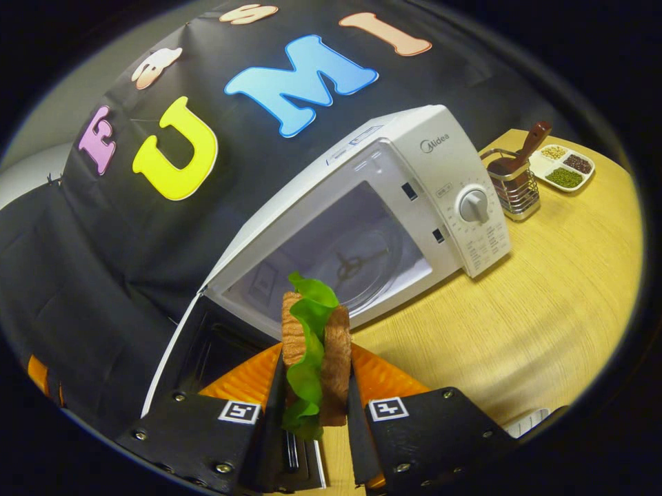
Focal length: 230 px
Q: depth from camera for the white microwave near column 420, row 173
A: Around 190mm
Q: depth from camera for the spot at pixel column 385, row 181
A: Around 201mm
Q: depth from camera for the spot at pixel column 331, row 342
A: Around 114mm
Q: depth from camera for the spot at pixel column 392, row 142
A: Around 173mm
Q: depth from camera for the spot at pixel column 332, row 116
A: Around 469mm
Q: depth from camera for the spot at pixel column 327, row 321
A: Around 123mm
